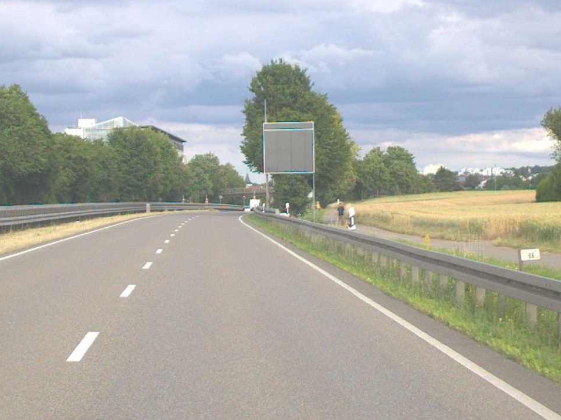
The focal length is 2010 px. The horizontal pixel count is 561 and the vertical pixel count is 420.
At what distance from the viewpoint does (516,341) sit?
67.1 ft

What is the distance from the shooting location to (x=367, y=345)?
20.4 meters

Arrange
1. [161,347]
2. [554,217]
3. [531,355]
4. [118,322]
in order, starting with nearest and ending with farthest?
[531,355] → [161,347] → [118,322] → [554,217]

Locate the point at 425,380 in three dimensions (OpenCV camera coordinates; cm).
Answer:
(121, 141, 1674)

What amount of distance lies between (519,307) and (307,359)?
525 cm

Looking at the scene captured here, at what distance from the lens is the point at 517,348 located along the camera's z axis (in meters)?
19.8

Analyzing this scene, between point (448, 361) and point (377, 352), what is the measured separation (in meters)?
1.28

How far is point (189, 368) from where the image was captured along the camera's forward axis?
17.9m

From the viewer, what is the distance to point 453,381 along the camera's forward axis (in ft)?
54.5

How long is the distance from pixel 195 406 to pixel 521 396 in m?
2.51

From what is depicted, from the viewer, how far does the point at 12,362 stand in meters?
18.3

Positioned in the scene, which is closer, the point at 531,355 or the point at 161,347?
the point at 531,355

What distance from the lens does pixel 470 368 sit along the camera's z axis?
58.7ft

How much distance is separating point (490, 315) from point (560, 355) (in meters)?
6.37

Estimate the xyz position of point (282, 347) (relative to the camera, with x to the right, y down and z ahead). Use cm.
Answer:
(2, 137, 2026)

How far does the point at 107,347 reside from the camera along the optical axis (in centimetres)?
2015

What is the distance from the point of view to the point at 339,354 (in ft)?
63.5

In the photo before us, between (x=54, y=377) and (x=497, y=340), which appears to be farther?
(x=497, y=340)

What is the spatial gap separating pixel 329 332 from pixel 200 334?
1.46 m

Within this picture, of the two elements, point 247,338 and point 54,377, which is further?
point 247,338

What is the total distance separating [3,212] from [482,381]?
62.9 m

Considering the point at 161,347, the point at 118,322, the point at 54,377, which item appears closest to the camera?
the point at 54,377

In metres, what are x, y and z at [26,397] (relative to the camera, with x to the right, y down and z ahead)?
(-1.93, 1.41, 15.19)
